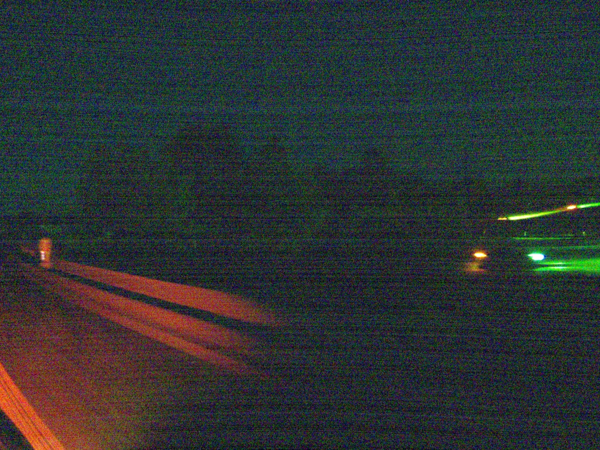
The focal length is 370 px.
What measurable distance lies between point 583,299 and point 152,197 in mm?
20419

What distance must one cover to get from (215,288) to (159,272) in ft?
16.4

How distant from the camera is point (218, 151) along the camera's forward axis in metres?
28.5

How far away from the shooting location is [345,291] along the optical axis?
72.2 ft

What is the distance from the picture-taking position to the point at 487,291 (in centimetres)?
2090

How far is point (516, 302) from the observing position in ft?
56.1

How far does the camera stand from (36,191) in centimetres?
684

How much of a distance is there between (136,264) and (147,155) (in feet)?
17.6

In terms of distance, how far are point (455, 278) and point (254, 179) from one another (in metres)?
16.0

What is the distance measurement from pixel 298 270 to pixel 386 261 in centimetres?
2568

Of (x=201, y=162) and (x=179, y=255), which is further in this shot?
(x=179, y=255)

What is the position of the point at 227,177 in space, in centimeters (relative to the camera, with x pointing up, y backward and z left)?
(389, -3151, 622)

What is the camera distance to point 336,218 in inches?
879

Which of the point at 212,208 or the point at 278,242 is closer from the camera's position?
the point at 278,242

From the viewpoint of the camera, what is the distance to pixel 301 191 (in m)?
27.4

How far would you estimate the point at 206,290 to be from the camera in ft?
66.9

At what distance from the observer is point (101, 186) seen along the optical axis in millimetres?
17340

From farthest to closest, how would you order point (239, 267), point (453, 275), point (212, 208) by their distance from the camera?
point (212, 208)
point (239, 267)
point (453, 275)

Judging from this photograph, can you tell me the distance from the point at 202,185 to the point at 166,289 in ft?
44.2

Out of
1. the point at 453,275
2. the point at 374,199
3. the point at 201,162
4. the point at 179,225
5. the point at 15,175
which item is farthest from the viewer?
the point at 374,199

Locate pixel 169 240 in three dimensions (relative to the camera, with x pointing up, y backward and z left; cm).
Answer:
(-80, -1959, 694)

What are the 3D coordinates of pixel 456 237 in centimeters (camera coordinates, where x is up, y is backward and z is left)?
(-45, -1462, -602)
